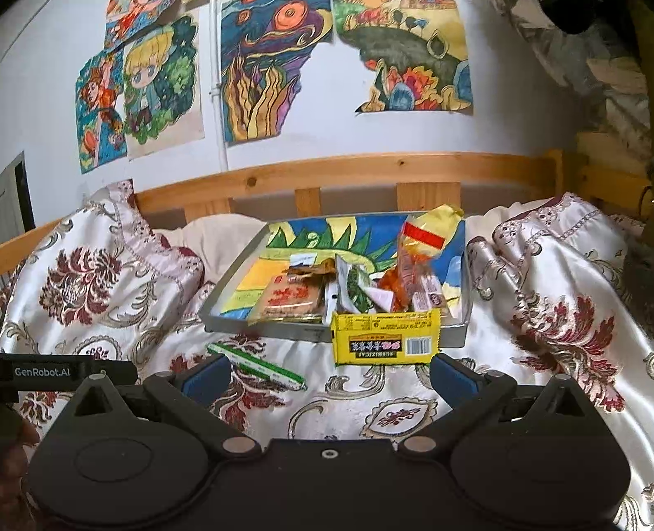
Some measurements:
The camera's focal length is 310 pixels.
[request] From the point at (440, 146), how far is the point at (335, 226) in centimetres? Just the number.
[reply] 27.1
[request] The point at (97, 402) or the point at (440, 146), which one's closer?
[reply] point at (97, 402)
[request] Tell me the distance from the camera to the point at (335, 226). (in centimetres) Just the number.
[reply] 54.5
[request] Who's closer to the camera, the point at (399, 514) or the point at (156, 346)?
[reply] point at (399, 514)
